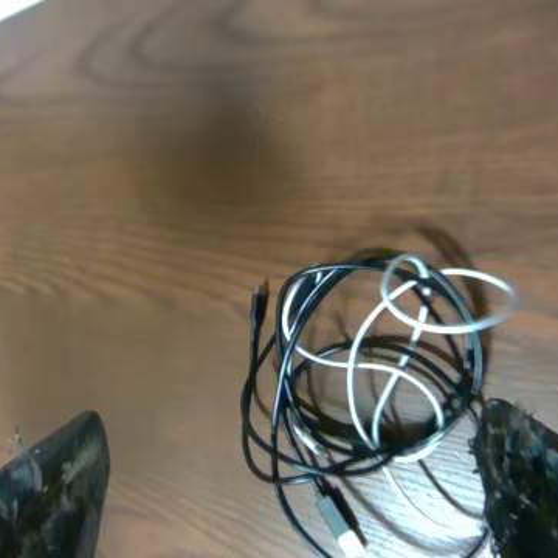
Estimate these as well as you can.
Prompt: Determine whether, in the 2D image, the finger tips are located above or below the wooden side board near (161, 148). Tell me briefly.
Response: The finger tips appear below the wooden side board near (161, 148) in the 2D image.

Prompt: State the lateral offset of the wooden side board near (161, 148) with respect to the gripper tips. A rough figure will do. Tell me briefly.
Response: 0.11 metres to the left or so.

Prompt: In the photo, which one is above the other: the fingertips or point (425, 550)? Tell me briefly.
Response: In the photo, the fingertips are above point (425, 550).

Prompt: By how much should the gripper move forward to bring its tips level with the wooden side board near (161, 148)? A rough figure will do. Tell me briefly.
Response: Around 0.39 metres to go.

